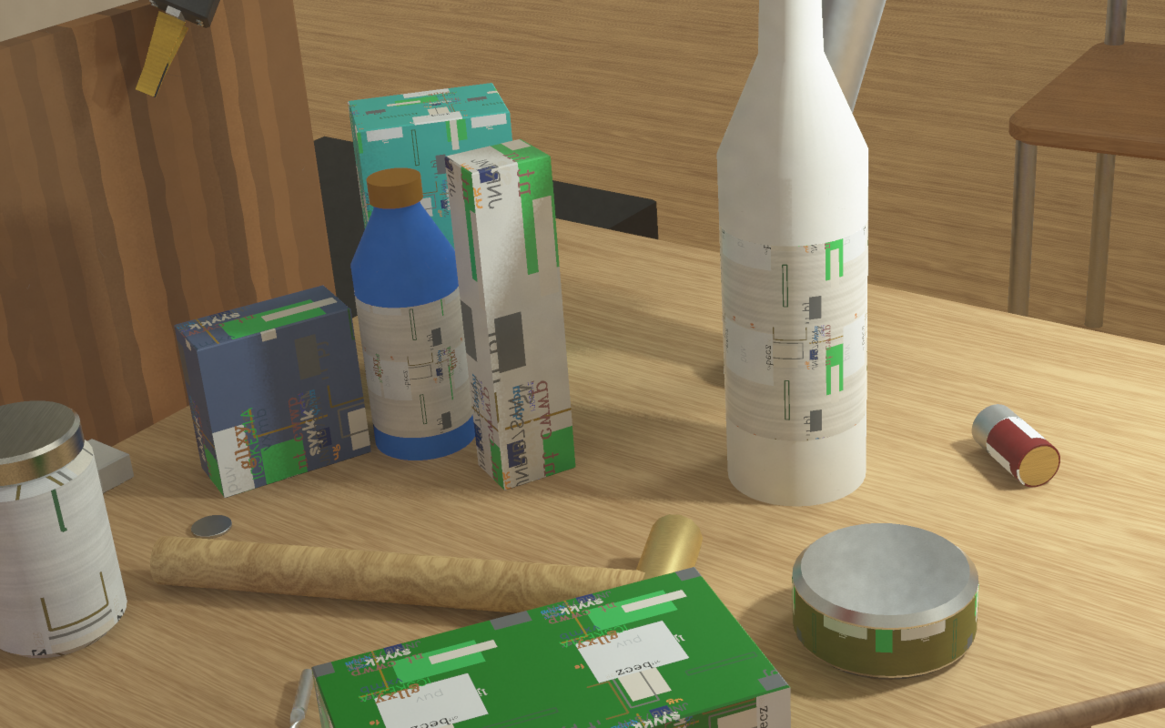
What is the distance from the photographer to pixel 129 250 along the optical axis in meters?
1.315

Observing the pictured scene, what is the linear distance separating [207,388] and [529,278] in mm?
188

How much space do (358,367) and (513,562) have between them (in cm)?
19.3

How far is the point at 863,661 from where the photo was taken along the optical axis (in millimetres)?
744

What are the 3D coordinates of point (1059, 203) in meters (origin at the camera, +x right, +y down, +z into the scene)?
(0.902, -0.303, 3.144)

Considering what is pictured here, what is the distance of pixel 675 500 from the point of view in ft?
2.962

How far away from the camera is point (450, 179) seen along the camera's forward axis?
872 mm

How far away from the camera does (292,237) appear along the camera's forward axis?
1.456 m

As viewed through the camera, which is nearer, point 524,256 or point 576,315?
point 524,256

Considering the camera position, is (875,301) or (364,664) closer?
(364,664)

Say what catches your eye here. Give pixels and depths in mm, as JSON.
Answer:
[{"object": "coin", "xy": [211, 527], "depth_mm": 908}, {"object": "can", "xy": [885, 601], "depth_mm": 745}]

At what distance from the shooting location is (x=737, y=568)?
84.0 cm

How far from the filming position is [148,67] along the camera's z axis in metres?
1.221

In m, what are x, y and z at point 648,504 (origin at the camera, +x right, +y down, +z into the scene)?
(0.036, 0.076, 0.901)

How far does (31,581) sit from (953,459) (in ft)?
1.601

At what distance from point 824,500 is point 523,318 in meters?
0.188

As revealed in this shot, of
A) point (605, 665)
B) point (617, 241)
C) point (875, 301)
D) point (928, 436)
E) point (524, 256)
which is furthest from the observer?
point (617, 241)

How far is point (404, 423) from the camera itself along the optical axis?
0.953 metres
